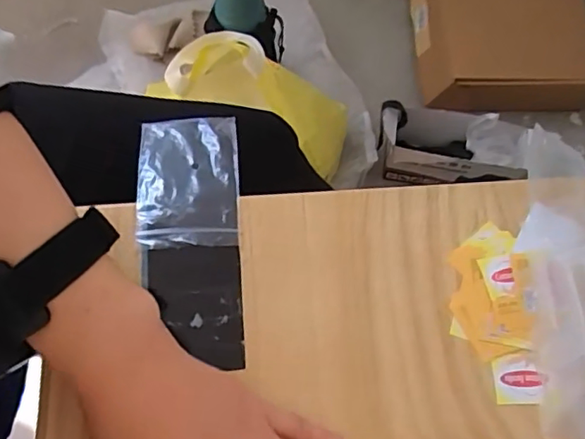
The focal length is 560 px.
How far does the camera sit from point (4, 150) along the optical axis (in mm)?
260

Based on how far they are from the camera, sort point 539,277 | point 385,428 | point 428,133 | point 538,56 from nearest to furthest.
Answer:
point 385,428, point 539,277, point 428,133, point 538,56

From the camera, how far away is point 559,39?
1.17 meters

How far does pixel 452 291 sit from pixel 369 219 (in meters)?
0.07

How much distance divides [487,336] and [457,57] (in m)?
0.99

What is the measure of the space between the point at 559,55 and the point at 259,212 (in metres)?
1.04

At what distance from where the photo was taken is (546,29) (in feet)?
3.88

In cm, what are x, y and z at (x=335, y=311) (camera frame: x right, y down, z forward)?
(2.7, 5.7, 34.9)

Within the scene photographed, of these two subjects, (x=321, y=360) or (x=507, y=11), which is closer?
(x=321, y=360)

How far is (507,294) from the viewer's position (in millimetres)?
355

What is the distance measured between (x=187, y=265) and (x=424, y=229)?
0.515 feet

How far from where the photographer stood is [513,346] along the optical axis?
13.53 inches

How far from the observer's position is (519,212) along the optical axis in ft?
1.24

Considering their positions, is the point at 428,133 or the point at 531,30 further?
the point at 531,30

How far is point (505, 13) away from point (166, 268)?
1092 mm

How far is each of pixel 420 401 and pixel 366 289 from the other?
7.4 centimetres

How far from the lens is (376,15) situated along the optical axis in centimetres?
120.5

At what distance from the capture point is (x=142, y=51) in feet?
3.29

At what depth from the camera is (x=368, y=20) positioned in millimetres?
1205

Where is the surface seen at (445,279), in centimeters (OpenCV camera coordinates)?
(9.8, 3.9, 36.0)

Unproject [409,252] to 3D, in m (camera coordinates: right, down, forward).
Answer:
(0.077, 0.021, 0.367)

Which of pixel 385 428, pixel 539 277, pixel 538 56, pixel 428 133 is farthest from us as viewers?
pixel 538 56

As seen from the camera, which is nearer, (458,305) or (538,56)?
(458,305)
